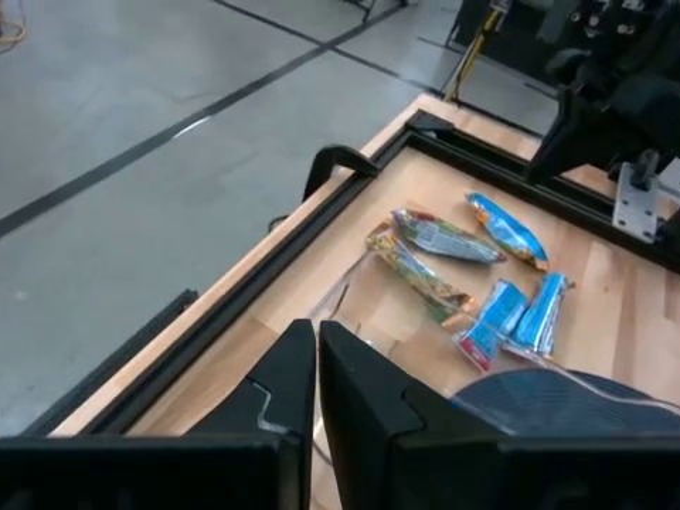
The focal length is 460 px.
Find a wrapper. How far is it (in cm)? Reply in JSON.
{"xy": [507, 231], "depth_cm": 53.6}
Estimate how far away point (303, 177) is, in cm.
198.6
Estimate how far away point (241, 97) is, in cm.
238.0
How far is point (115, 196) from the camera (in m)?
1.744
